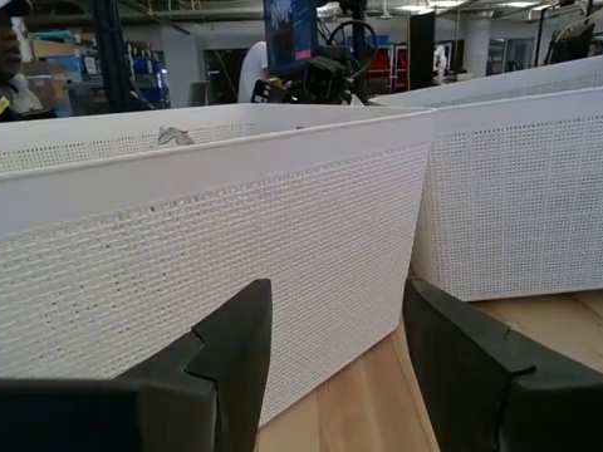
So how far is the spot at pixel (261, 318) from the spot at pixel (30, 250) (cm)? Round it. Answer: 13
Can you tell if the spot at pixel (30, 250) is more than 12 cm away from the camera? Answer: Yes.
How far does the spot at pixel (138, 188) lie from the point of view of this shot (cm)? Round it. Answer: 18
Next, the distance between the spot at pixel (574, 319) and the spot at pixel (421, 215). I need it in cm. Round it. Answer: 19
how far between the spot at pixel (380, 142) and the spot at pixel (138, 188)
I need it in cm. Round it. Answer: 18
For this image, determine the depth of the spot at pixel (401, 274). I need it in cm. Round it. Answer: 40
